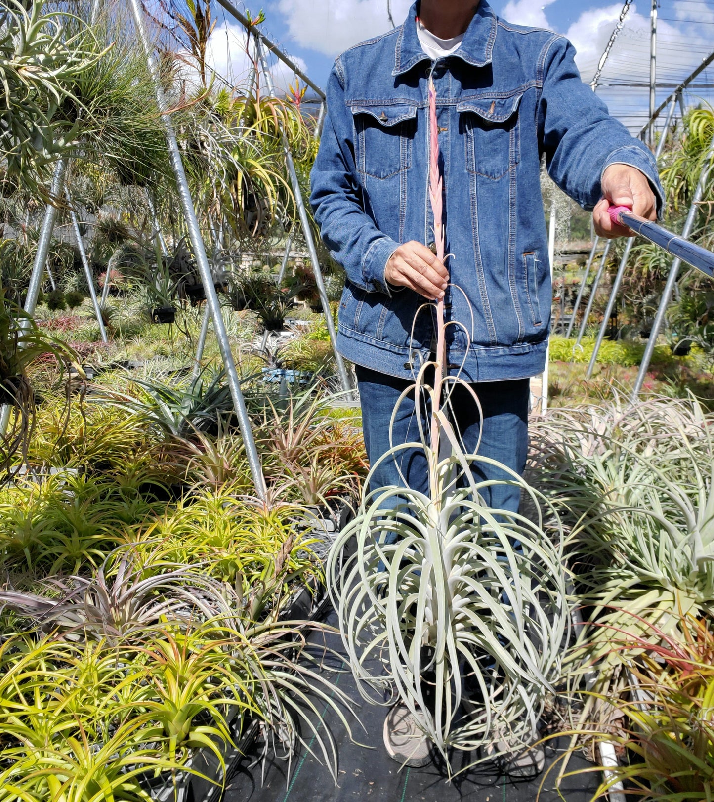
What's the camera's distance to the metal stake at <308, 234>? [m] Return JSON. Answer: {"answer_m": 3.88}
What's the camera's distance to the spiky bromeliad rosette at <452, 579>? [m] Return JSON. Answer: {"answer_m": 1.44}
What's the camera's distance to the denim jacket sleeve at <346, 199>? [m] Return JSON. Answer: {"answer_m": 1.60}
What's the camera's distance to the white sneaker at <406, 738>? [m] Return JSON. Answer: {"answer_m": 1.66}
